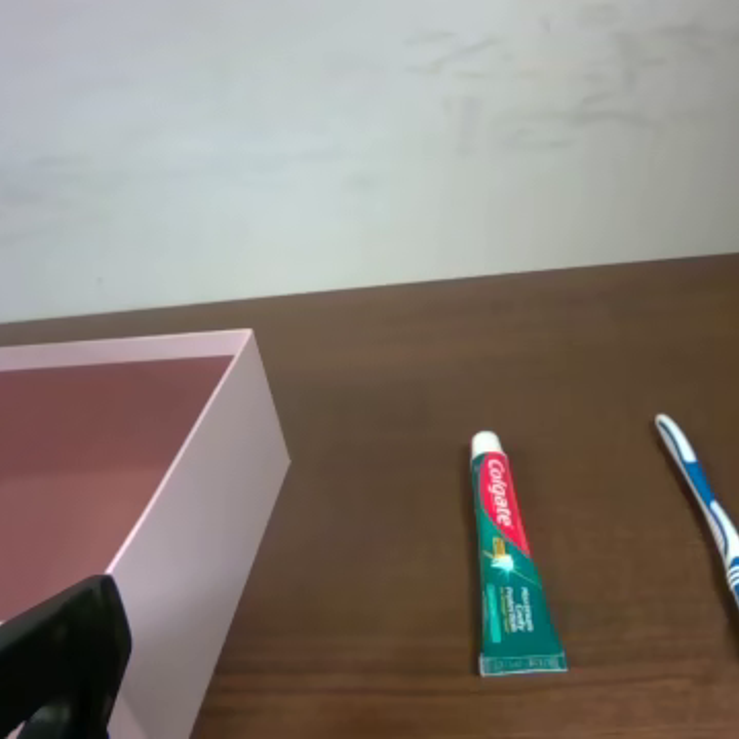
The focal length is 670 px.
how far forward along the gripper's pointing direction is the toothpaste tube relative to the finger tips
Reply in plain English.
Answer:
0.126 meters or so.
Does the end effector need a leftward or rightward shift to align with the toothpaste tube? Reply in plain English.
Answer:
From what I can see, right.
